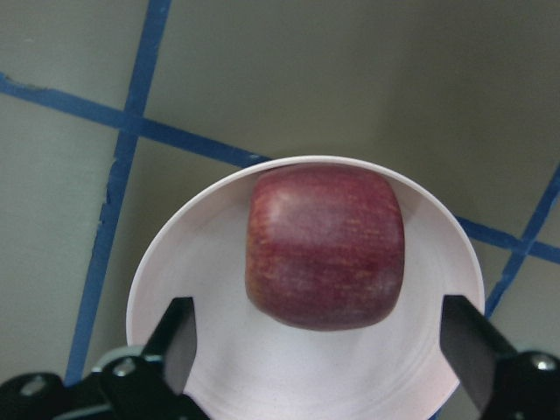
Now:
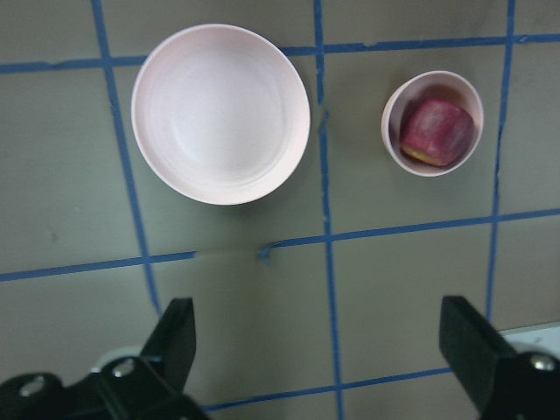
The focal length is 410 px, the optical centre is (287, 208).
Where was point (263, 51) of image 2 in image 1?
[440, 223]
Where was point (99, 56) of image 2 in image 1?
[118, 100]
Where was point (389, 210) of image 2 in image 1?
out of view
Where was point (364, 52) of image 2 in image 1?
out of view
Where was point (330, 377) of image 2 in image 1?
out of view
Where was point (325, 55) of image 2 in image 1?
[525, 254]
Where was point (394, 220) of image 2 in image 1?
out of view
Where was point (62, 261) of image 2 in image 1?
out of view
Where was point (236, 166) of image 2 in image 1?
[287, 376]
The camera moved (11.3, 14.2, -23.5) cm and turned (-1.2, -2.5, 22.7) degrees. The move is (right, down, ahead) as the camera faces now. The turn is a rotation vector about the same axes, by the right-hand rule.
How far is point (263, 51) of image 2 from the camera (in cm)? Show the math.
Match in image 1: (440, 223)
Lens distortion: small
Corrected for the turn = (440, 223) rotated by (1.2, 2.5, -22.7) degrees = (453, 150)
Disparity in x = 453 − 263 = 190 px
Pixels from centre = 453 − 287 = 166 px
Depth = (focal length × move right − pixels from centre × move ahead) / disparity = (410 × 11.3 − 166 × (-23.5)) / 190 = (4633 − (-3901)) / 190 = 8534 / 190 = 44.9 cm
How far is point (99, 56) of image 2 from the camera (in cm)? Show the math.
Match in image 1: (118, 100)
Lens distortion: small
Corrected for the turn = (118, 100) rotated by (1.2, 2.5, -22.7) degrees = (108, 162)
Disparity in y = 162 − 56 = 106 px
Pixels from centre = 162 − 208 = -46 px
Depth = (focal length × move down − pixels from centre × move ahead) / disparity = (410 × 14.2 − (-46) × (-23.5)) / 106 = (5822 − 1081) / 106 = 4741 / 106 = 44.7 cm
